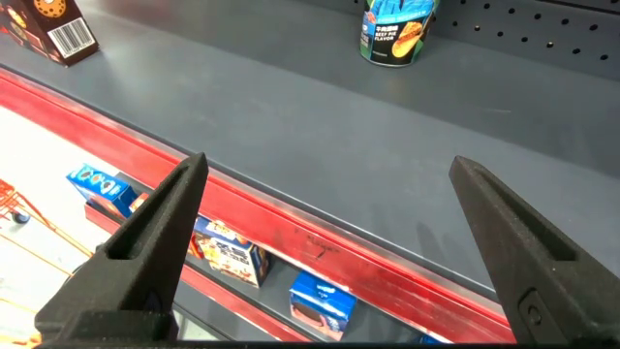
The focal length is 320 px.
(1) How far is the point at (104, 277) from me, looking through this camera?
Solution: Around 0.067 m.
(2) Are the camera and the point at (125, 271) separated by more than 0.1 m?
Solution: No.
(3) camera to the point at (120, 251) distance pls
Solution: Around 0.076 m.
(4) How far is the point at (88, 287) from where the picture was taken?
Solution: Around 0.065 m.
